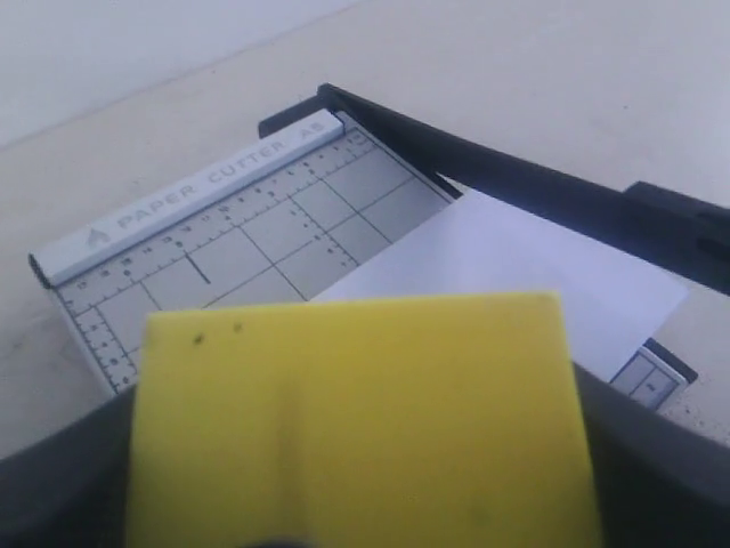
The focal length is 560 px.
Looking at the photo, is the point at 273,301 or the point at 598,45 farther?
the point at 598,45

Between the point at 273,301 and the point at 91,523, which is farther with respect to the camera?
the point at 273,301

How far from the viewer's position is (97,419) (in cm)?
9.4

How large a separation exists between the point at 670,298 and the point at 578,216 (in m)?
0.07

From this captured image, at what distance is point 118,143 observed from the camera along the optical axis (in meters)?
0.36

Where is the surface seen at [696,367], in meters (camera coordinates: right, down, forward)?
(0.161, 0.057, 0.273)

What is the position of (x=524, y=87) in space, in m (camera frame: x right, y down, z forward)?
(0.117, -0.117, 0.408)

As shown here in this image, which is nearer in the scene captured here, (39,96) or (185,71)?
(39,96)

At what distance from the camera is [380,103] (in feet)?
1.29

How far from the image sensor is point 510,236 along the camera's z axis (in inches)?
10.79

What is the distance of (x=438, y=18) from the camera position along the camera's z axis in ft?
1.52

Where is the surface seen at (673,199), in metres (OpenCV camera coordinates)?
(0.111, -0.018, 0.203)

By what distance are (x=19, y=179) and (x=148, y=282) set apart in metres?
0.15

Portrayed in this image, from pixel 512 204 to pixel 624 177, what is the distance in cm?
13.1

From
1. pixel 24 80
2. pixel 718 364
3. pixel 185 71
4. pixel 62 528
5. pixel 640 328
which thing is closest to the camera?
pixel 62 528

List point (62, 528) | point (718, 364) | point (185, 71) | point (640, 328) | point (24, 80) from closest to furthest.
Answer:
point (62, 528)
point (640, 328)
point (718, 364)
point (24, 80)
point (185, 71)

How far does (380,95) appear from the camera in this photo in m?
0.40

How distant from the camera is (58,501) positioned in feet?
0.23

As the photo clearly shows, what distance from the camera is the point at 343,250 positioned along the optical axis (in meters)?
0.27

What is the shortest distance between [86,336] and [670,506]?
223mm

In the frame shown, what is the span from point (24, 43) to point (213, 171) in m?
0.15

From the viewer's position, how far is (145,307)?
0.801ft

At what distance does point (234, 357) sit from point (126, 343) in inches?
6.44
